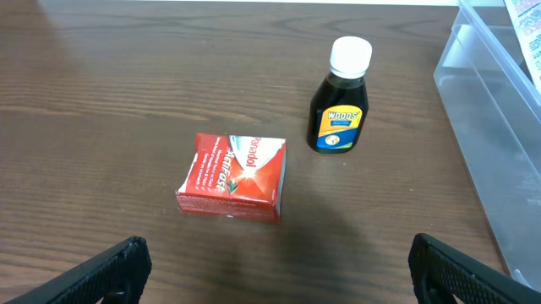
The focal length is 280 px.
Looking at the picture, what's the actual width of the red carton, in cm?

7.8cm

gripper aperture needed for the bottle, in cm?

4.4cm

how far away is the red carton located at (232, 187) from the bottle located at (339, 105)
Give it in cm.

11.3cm

